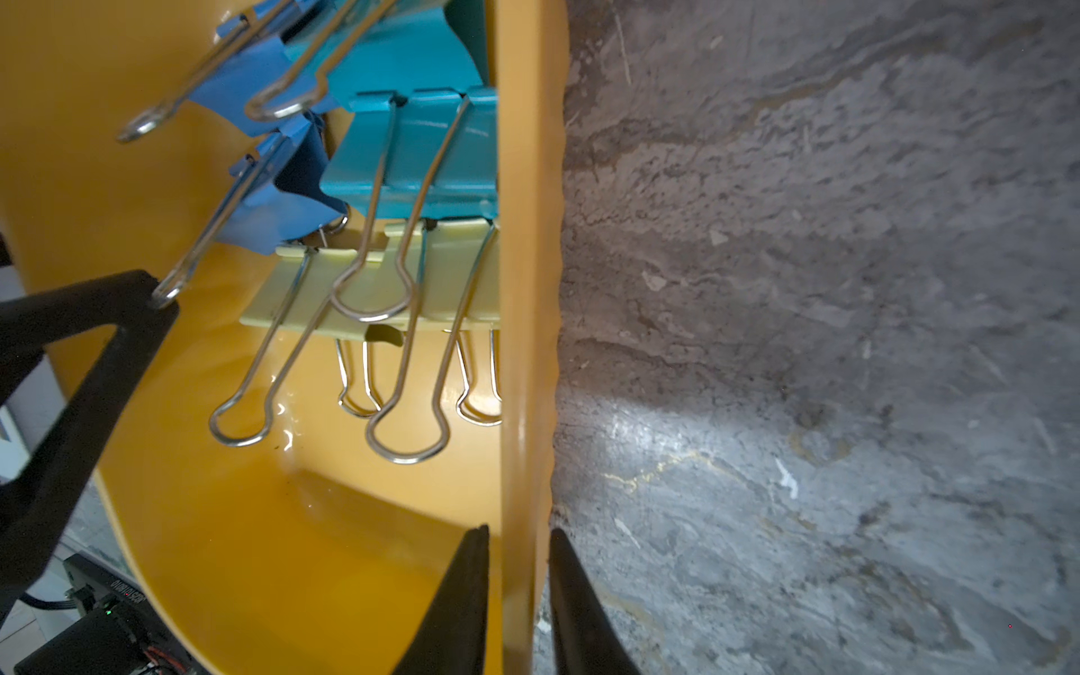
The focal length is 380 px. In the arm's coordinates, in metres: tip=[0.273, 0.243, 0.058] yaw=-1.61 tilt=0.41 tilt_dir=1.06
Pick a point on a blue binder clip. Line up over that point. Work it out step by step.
Blue binder clip: at (275, 207)
Where the gripper would land: (568, 446)
Gap right in the picture ≈ -0.107 m
Gap up in the picture ≈ 0.078 m
Picture right, in the arm's axes = (cos(yaw), sin(yaw)) = (cos(-1.61), sin(-1.61)) = (-0.039, -0.999)
Picture up, in the arm's axes = (-sin(yaw), cos(yaw)) = (0.999, -0.039)
Move = gap right × picture right + gap up × picture up = -0.107 × (-0.039, -0.999) + 0.078 × (0.999, -0.039) = (0.082, 0.104) m
New position = tip + move = (0.273, 0.243) + (0.082, 0.104) = (0.355, 0.347) m
Length of the move = √(0.082² + 0.104²) = 0.132 m
Lined up already (within 0.02 m)? 0.132 ≥ 0.02, so no
